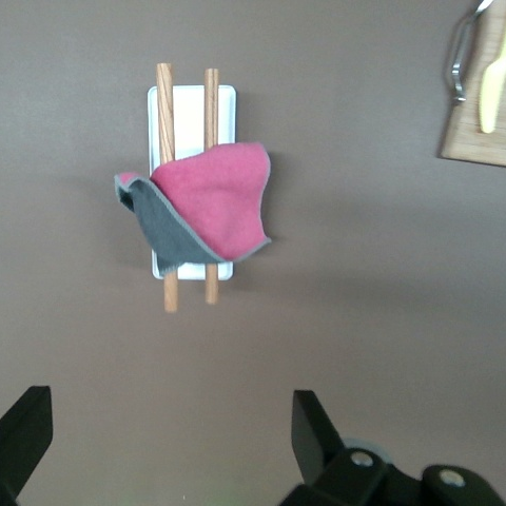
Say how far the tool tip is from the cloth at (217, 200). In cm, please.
28.4 cm
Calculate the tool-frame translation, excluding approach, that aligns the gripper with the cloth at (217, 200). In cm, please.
right 2.9 cm, up 9.7 cm
